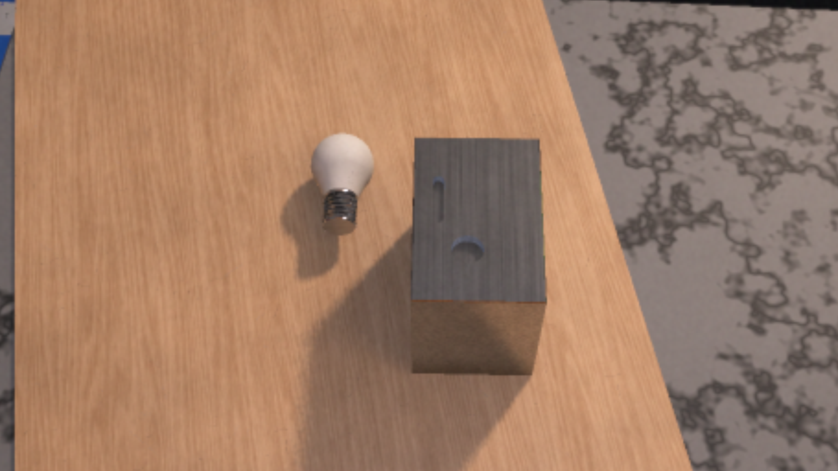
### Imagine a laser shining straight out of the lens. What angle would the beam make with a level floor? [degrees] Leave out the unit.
58

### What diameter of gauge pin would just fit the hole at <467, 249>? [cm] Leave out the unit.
1.4

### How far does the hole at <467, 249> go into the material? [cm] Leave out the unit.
0.5

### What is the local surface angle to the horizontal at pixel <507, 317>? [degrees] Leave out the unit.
90

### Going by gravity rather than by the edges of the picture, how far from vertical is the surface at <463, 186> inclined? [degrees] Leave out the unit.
90

